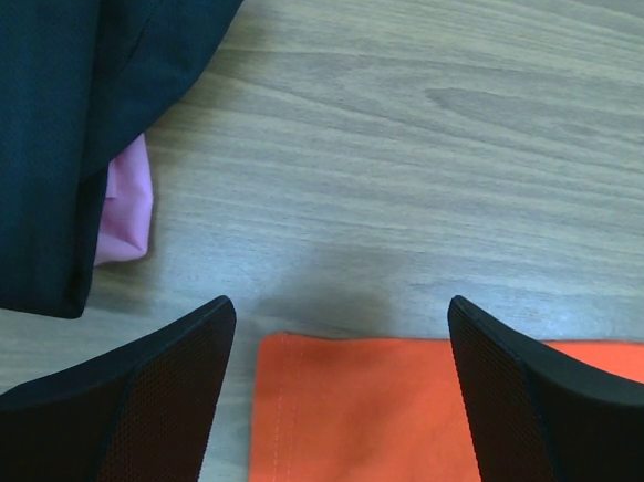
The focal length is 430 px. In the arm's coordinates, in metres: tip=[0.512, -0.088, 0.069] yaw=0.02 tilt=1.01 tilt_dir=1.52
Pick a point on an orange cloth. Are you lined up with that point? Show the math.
Orange cloth: pixel (360, 431)
Going straight down, the gripper lands at: (331, 306)
Gap right in the image ~ 0.014 m
Gap up in the image ~ -0.055 m
Image right, in the arm's axes = (cos(yaw), sin(yaw)) = (cos(0.02), sin(0.02)) = (1.000, 0.020)
Image up, in the arm's axes = (-sin(yaw), cos(yaw)) = (-0.020, 1.000)
Move = gap right * image right + gap up * image up = 0.014 * (1.000, 0.020) + (-0.055) * (-0.020, 1.000) = (0.015, -0.055) m
Goal = tip + move = (0.512, -0.088) + (0.015, -0.055) = (0.527, -0.143) m
Length of the move = sqrt(0.015**2 + (-0.055)**2) = 0.057 m
Lined up (within 0.02 m)? 0.057 >= 0.02, so no
